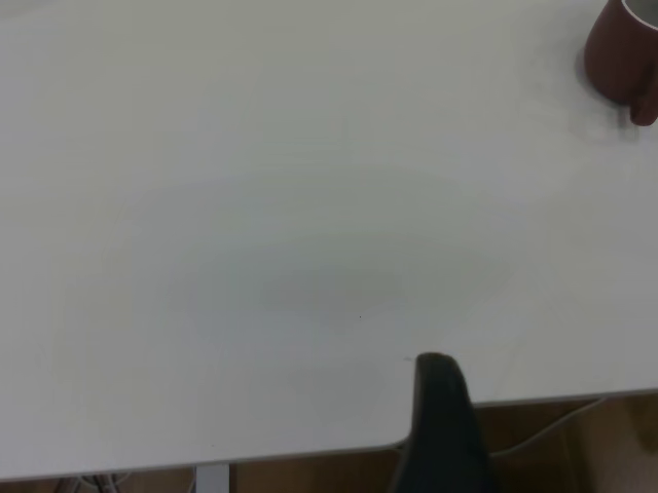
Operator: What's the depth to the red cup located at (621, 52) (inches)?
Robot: Its depth is about 20.7 inches.
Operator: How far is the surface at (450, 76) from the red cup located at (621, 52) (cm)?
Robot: Close to 14.5 centimeters.
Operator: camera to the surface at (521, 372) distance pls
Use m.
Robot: 0.472 meters.
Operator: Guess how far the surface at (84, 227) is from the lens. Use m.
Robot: The depth is 0.530 meters.
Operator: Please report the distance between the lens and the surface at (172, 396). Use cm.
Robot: It's about 46.8 centimeters away.
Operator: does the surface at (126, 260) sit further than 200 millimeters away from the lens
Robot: Yes.
